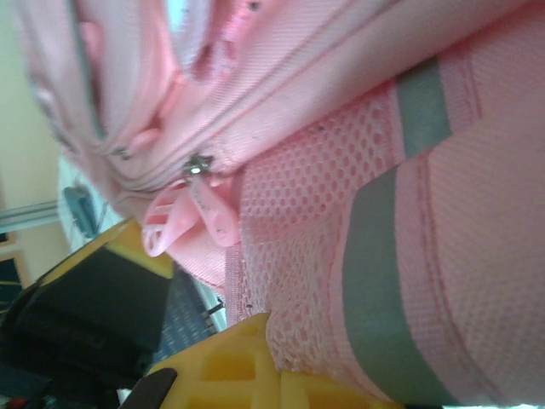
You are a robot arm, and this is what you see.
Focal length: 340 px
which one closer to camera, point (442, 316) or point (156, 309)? point (442, 316)
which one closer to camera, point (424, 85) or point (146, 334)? point (424, 85)
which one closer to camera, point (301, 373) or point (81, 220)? point (301, 373)
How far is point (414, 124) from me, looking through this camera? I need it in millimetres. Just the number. 81
